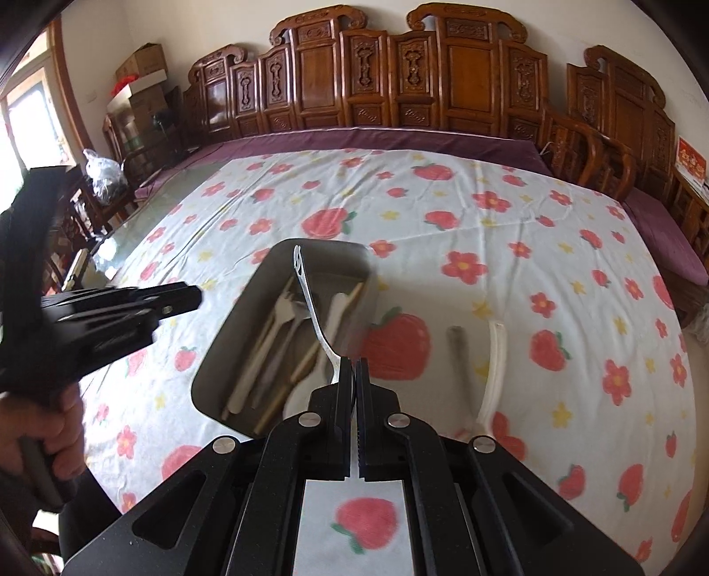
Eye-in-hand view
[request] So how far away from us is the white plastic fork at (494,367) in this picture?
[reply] about 219mm
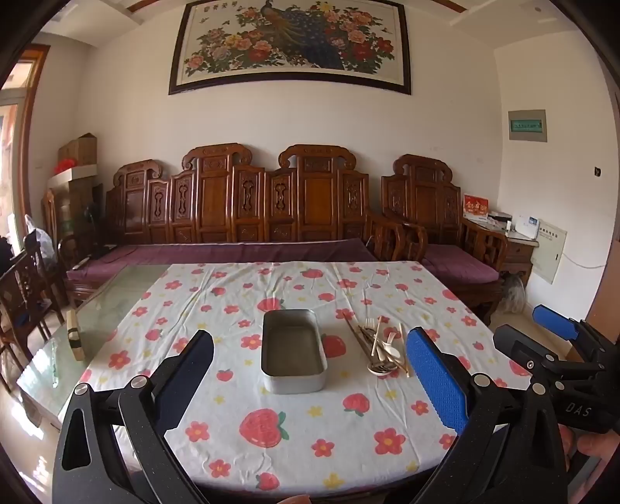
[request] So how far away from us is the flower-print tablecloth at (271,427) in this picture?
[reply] about 330mm
